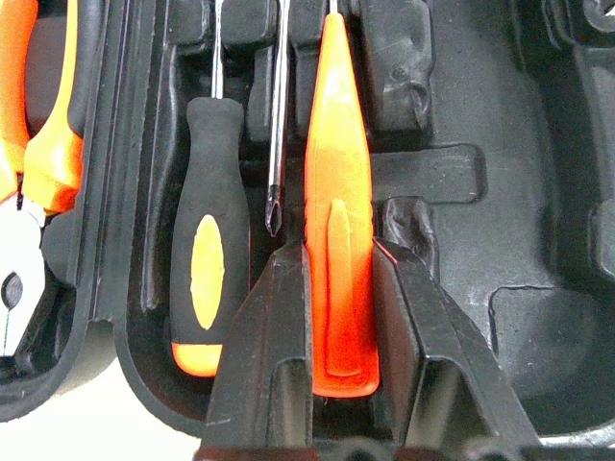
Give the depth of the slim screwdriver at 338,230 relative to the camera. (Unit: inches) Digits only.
3.5
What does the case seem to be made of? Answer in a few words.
black molded plastic
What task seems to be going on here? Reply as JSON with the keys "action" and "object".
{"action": "picking up or putting down", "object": "orange-handled tool"}
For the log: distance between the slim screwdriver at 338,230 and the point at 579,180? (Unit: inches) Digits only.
2.6
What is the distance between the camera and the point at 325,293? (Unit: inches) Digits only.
3.5
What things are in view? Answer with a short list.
gripper fingers, orange-handled tool, screwdriver, metal shaft, pliers, black tool case
